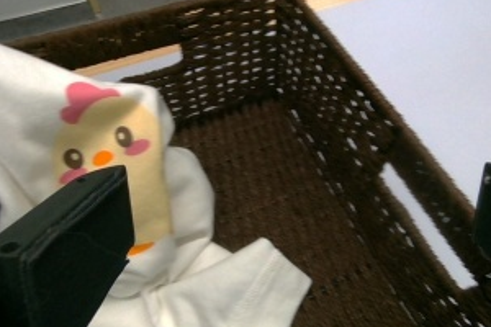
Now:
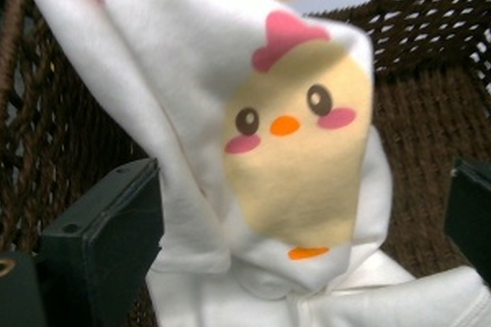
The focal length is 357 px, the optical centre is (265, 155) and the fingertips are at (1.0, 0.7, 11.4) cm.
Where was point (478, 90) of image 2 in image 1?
[286, 114]
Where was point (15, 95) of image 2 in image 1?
out of view
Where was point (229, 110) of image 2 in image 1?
[55, 152]
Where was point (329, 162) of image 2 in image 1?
[137, 178]
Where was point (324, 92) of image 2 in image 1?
[127, 130]
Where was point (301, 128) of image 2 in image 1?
[114, 157]
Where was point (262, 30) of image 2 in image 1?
[63, 95]
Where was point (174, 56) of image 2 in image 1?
out of view
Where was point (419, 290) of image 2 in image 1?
[230, 261]
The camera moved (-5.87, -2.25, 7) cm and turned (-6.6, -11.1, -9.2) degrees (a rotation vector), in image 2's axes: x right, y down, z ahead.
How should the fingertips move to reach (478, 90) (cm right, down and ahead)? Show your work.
Match in image 1: (286, 114)
Lens distortion: small
With the camera's turn undone = (286, 114) rotated by (6.6, 11.1, 9.2) degrees = (368, 79)
Shift in x = 368 − 478 = -110 px
Pixels from centre = 368 − 265 = 103 px
Depth = (focal length × move right − pixels from centre × move ahead) ÷ shift = (357 × (-5.87) − 103 × 7) ÷ (-110) = (-2095.59 − 721) ÷ (-110) = -2816.59 ÷ (-110) = 25.6 cm
Right of the camera ≈ 15.5 cm
Down from the camera ≈ -4.7 cm
Offset = (right, down, depth) − fingertips = (15.5, -4.7, 25.6) − (1.0, 0.7, 11.4) = (14.5, -5.4, 14.2) cm
Would the fingertips close on that exact spot? no
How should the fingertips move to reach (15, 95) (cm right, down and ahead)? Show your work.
Match in image 1: out of view, so can't triangulate
Depth by eye ≈ 13.6 cm
Right of the camera = (x − centre x) × depth ÷ focal length = (15 − 265) × 13.6 ÷ 357 = -9.5 cm
Down from the camera = (y − centre y) × depth ÷ focal length = (95 − 155) × 13.6 ÷ 357 = -2.3 cm
Offset = (right, down, depth) − fingertips = (-9.5, -2.3, 13.6) − (1.0, 0.7, 11.4) = (-10.5, -3.0, 2.2) cm
Would the fingertips close on that exact spot? no
